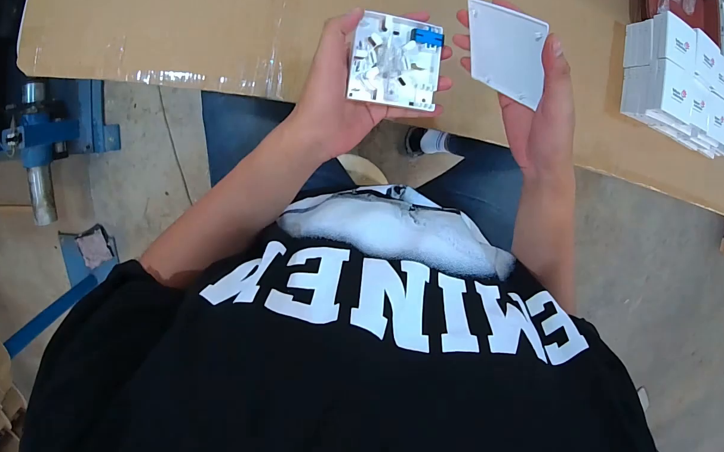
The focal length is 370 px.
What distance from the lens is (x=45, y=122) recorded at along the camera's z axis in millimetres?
929

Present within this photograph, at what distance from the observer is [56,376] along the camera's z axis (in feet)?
4.063

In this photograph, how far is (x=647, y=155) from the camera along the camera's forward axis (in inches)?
21.62

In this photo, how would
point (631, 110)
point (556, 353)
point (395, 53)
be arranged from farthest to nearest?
point (631, 110) → point (395, 53) → point (556, 353)

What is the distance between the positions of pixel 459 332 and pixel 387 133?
1031mm

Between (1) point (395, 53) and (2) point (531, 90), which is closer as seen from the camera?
(2) point (531, 90)

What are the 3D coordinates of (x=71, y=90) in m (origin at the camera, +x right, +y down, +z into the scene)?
(-1.123, -0.494, 1.009)

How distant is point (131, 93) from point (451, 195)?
1.248m

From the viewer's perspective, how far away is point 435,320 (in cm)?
26.0

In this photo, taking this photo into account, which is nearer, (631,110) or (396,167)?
(631,110)

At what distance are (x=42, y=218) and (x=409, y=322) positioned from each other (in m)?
1.431

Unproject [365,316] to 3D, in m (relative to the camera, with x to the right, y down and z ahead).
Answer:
(0.003, 0.059, 0.234)

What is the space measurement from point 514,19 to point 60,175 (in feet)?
5.539

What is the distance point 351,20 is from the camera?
0.274 metres

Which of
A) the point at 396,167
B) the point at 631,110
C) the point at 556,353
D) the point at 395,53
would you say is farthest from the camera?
the point at 396,167

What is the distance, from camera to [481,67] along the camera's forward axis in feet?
1.046

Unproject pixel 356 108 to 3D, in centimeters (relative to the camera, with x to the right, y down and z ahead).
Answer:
(-0.5, -11.3, 34.1)

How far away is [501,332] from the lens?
0.252m

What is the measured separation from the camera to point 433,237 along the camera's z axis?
1.113ft

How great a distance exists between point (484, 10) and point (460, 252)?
22.1cm

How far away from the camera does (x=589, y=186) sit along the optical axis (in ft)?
4.153

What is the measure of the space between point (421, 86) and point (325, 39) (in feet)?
0.353
